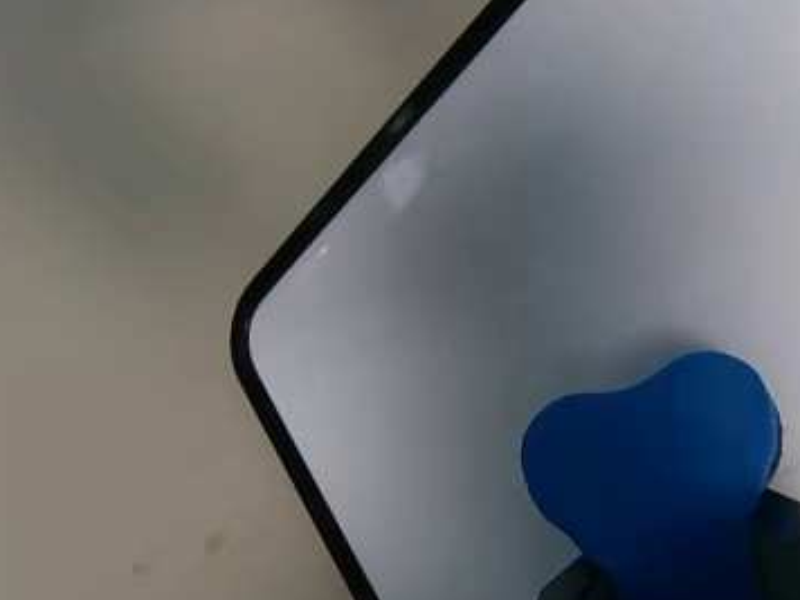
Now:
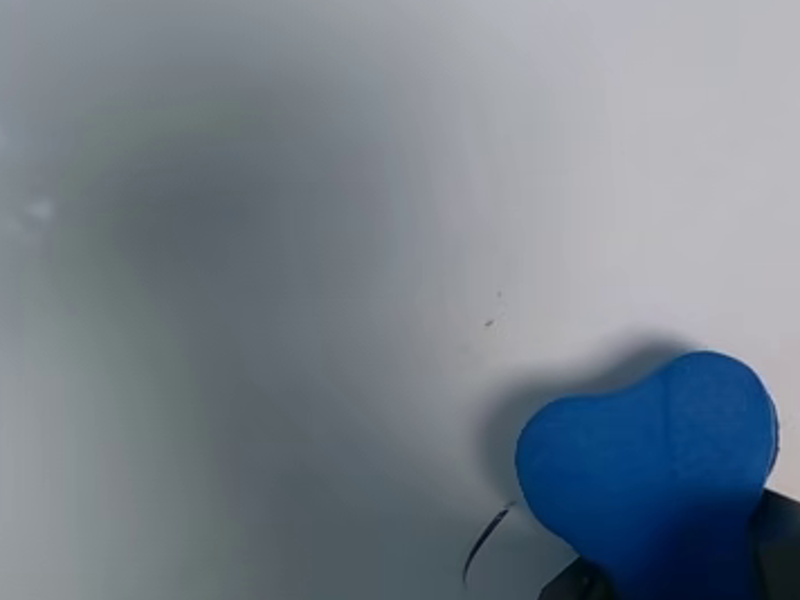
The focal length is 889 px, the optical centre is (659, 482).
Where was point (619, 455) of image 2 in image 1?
moved
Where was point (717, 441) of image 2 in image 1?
moved
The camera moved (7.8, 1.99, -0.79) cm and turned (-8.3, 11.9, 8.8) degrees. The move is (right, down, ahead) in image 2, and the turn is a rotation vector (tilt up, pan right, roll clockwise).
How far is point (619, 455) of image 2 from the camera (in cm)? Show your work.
Match in image 1: it moved, so can't triangulate
Depth by eye ≈ 12.3 cm
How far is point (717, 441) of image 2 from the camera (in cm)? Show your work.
Match in image 1: it moved, so can't triangulate
Depth by eye ≈ 12.3 cm
